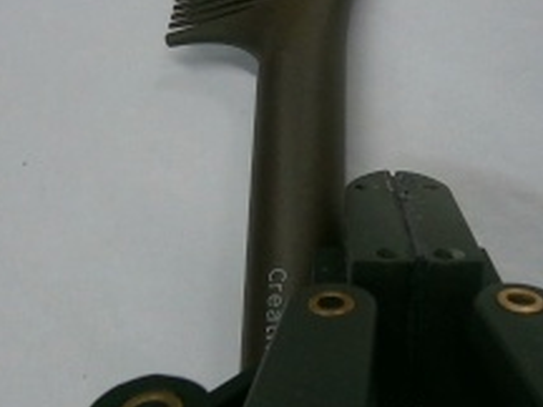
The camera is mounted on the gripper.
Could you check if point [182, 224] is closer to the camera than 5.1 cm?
no

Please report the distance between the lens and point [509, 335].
roughly 6.2 cm

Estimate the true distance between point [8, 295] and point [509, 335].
roughly 12.0 cm

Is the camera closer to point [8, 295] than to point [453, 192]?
no

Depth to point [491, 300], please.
roughly 6.9 cm

